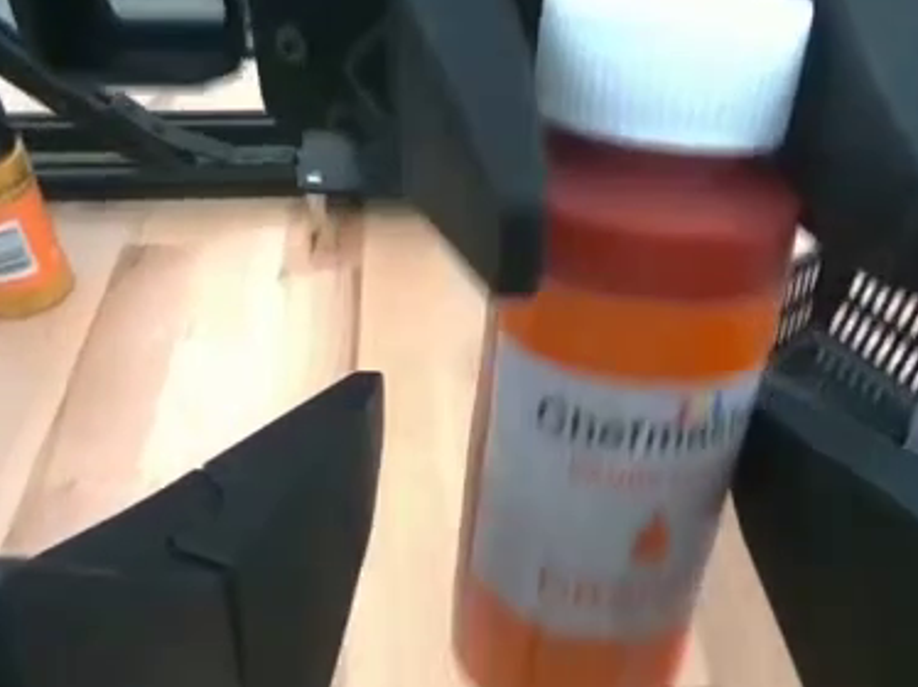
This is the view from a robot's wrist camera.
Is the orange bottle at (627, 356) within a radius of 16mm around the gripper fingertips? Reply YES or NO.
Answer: NO
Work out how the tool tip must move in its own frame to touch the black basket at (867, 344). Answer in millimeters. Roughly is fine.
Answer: 180mm to the right; 124mm down; 270mm forward
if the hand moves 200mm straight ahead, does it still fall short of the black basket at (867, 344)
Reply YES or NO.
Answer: YES
